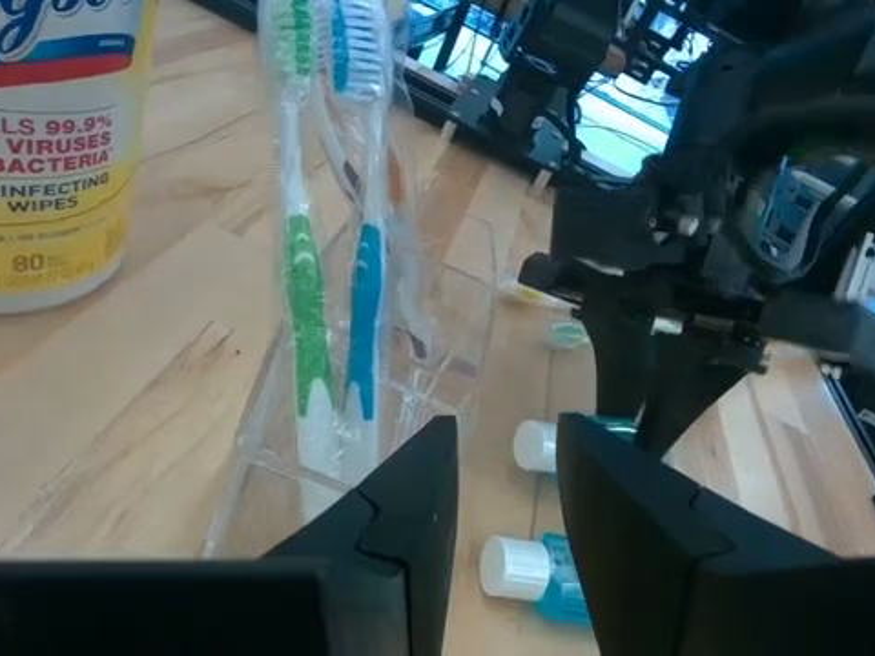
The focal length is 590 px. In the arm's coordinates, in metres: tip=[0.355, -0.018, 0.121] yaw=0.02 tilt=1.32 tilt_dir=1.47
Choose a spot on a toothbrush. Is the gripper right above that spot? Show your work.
Toothbrush: pixel (360, 33)
Where the gripper would land: below the picture
Error right in the picture ≈ -0.055 m
Error up in the picture ≈ 0.098 m
Picture right, in the arm's axes = (cos(yaw), sin(yaw)) = (cos(0.02), sin(0.02)) = (1.000, 0.020)
Picture up, in the arm's axes = (-sin(yaw), cos(yaw)) = (-0.020, 1.000)
Move = error right · picture right + error up · picture up = -0.055 · (1.000, 0.020) + 0.098 · (-0.020, 1.000) = (-0.057, 0.097) m
Target = tip + move = (0.355, -0.018) + (-0.057, 0.097) = (0.298, 0.079) m
Distance to move = √((-0.057)² + 0.097²) = 0.113 m
Lined up (within 0.02 m)? 0.113 ≥ 0.02, so no
